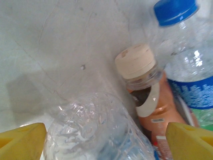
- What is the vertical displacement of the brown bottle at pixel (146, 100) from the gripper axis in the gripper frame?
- Up 0.9 centimetres
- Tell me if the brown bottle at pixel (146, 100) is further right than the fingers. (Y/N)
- Y
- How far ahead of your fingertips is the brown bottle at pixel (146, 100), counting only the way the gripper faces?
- 2.4 centimetres
